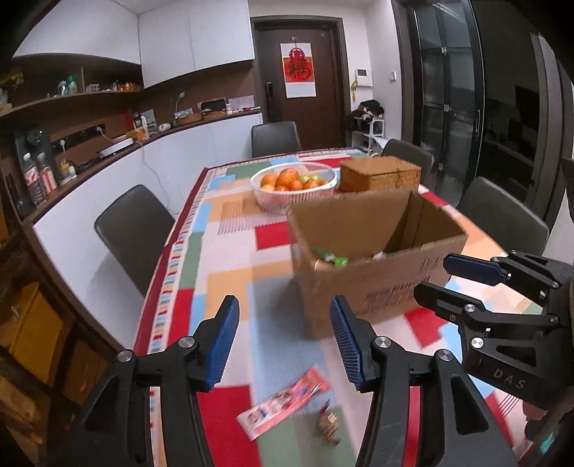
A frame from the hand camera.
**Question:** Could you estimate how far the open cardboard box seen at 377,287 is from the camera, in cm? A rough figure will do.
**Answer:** Approximately 24 cm

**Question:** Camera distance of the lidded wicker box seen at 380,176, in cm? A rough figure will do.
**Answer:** Approximately 56 cm

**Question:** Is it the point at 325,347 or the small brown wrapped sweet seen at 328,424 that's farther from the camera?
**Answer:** The point at 325,347

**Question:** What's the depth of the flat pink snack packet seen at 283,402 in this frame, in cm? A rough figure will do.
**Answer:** Approximately 22 cm

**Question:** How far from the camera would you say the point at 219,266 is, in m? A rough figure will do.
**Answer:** Approximately 0.45 m

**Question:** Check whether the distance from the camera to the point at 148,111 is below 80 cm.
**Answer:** No

